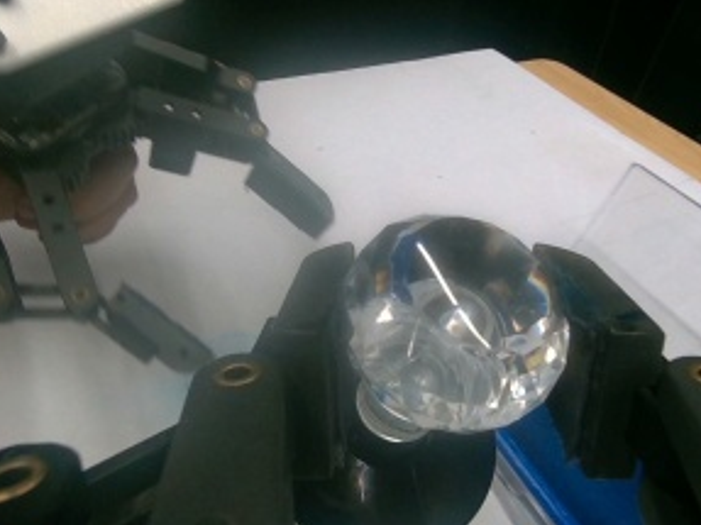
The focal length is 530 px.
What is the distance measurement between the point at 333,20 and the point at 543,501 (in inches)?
39.72

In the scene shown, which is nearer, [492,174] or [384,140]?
[492,174]

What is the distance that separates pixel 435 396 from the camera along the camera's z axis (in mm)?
76

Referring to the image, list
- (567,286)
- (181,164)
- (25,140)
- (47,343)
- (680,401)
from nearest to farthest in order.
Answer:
(680,401) → (567,286) → (25,140) → (181,164) → (47,343)

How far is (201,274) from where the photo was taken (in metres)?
0.313

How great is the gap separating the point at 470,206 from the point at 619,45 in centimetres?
121.8

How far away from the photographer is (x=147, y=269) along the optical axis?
31.4 centimetres

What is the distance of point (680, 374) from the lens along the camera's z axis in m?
0.065

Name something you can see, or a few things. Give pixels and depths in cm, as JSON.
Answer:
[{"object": "stamp", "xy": [457, 316], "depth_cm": 7.9}]

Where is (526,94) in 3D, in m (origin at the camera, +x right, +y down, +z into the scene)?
(0.174, -0.166, 0.512)

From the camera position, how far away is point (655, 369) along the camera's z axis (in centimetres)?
7.1

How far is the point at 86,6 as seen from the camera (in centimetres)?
14.7

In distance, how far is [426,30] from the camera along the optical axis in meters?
1.239

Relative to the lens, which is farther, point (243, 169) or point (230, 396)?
point (243, 169)

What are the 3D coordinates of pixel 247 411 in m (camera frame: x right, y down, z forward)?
(-0.012, 0.018, 0.063)

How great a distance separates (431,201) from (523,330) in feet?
0.992

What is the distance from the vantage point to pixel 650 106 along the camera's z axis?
1.328 metres

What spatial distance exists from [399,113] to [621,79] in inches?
44.95
